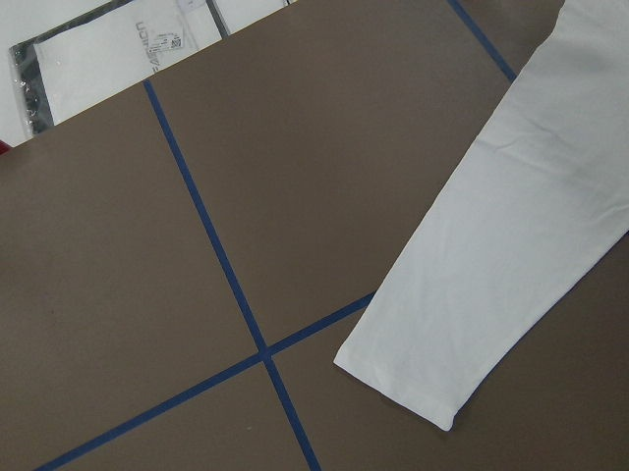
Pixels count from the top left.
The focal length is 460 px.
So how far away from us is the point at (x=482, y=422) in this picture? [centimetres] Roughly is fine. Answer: 44 cm
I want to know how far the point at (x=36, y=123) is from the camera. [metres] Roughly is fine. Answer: 0.75 m
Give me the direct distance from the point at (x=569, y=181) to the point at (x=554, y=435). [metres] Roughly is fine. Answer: 0.26 m
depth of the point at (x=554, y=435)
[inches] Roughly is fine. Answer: 17 in
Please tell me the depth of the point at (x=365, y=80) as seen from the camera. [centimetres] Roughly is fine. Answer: 57 cm
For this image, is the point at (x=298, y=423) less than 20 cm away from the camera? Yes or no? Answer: no
